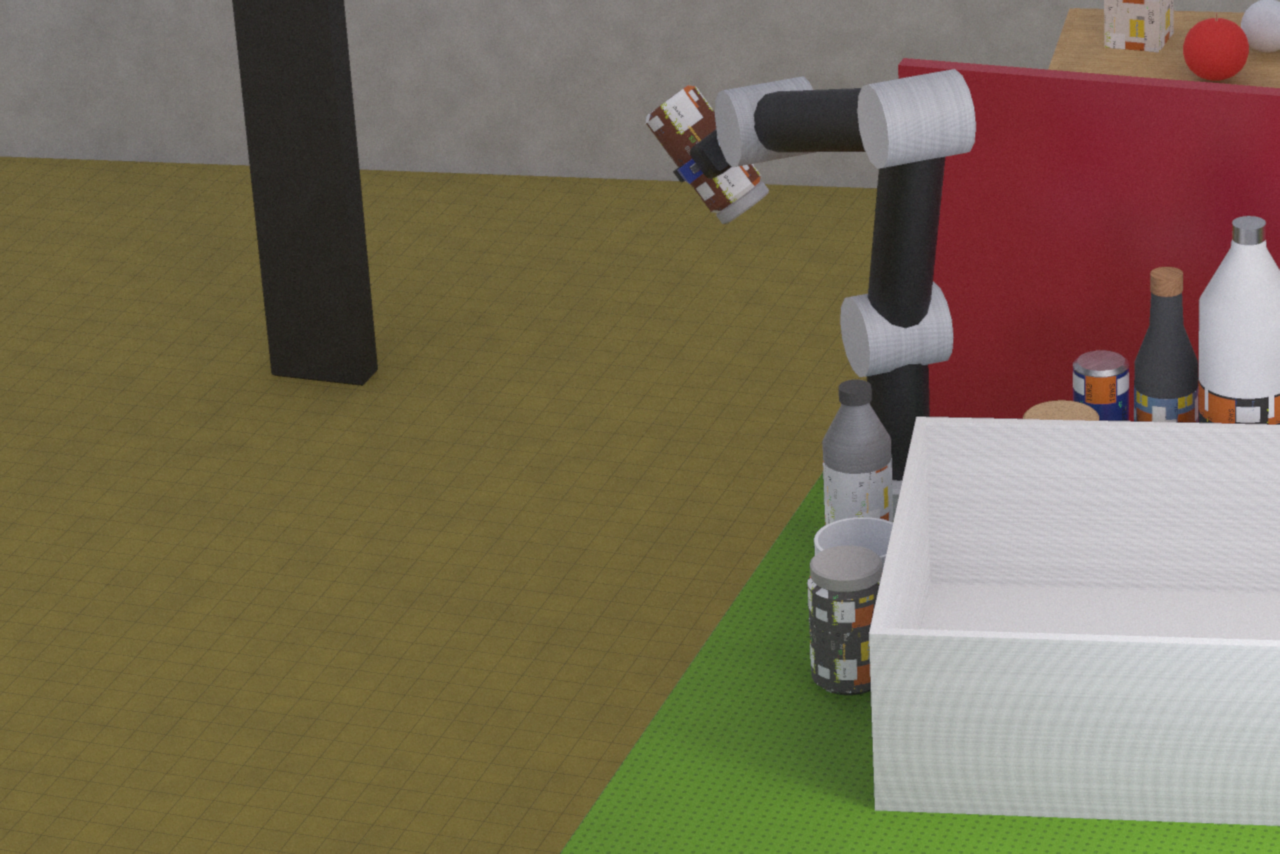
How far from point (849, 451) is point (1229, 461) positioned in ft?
1.132

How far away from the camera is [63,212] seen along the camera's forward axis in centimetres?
681.5

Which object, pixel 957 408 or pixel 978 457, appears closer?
pixel 978 457

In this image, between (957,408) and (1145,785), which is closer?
(1145,785)

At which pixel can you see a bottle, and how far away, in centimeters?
[857, 459], 368.3 centimeters

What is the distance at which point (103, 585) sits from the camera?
5609 mm

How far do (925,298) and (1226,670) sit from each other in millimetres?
617

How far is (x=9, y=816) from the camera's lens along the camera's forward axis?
5.070 meters

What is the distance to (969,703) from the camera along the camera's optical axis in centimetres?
331.4

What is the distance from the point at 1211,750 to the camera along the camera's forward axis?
329.8cm

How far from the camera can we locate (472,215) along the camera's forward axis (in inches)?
264.10

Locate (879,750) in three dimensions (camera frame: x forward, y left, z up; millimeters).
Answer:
(3348, -199, -269)

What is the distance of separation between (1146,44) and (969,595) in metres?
1.611

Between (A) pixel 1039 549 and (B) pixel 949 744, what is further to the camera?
(A) pixel 1039 549

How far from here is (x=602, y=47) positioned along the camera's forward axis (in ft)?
22.023

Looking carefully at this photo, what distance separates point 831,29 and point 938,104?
3029 mm

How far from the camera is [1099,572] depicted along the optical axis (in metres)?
3.683

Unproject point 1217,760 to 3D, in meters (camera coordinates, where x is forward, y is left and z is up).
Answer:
(3.301, -0.474, -0.274)
